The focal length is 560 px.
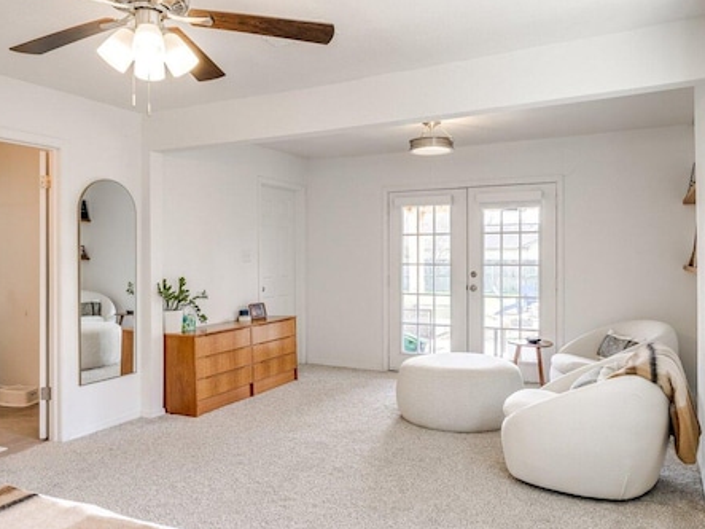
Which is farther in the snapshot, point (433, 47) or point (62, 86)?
point (62, 86)

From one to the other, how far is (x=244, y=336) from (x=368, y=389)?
50.2 inches

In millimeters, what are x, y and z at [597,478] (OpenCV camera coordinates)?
(1233, 1077, 2819)

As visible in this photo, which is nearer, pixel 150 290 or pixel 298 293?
pixel 150 290

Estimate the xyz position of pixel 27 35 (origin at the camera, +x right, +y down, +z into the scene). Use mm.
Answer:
(-1671, -1175, 2876)

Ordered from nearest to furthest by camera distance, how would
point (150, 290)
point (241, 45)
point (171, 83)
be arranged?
point (241, 45) → point (171, 83) → point (150, 290)

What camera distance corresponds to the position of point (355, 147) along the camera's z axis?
582 centimetres

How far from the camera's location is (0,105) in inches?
138

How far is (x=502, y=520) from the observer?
2667 mm

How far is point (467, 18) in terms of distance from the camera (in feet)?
8.90

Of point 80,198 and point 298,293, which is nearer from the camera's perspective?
point 80,198

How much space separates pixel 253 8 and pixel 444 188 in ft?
11.9

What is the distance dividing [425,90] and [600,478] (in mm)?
2358

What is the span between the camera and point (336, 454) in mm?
3547

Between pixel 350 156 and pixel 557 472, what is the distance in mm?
4277

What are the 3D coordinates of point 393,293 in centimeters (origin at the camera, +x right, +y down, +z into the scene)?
(46, 32, 618)

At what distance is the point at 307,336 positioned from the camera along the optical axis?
664 cm

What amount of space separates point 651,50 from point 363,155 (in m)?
3.70

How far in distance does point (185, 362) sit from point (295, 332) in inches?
57.4

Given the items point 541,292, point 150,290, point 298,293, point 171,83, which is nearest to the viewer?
point 171,83

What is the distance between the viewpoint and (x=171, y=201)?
15.5ft

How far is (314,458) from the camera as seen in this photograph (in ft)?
11.5

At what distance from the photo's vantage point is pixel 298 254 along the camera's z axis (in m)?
6.51
